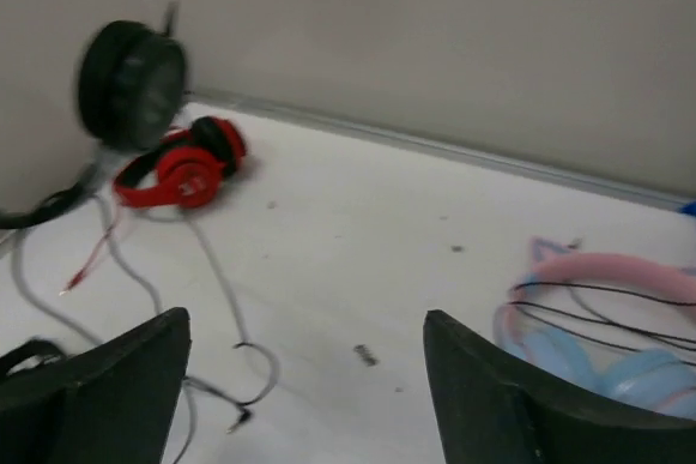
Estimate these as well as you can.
<question>Lateral shift needed to align the end effector with the pink cat-ear headband?</question>
<answer>Right by 23.5 centimeters.</answer>
<question>How far should I advance the hand so its fingertips are level with the pink cat-ear headband?</question>
<answer>Around 21.5 centimeters.</answer>
